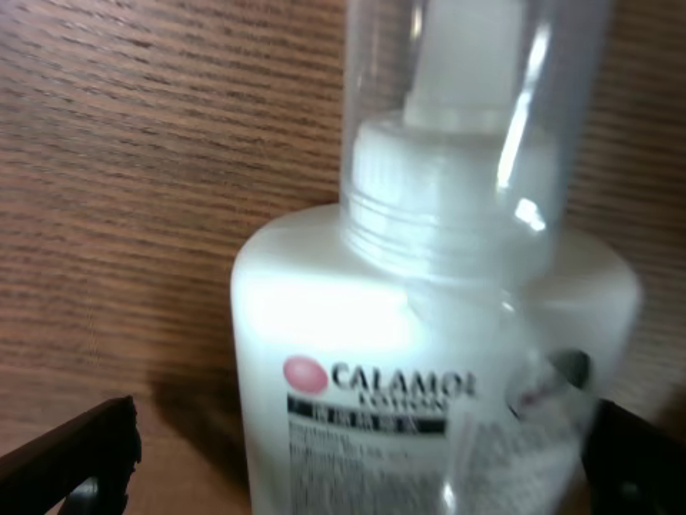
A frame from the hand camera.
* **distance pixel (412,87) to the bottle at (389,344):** 0.04 m
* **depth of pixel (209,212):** 0.09 m
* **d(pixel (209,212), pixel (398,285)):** 0.04 m
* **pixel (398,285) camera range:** 0.07 m
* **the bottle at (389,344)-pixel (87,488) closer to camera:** the bottle at (389,344)
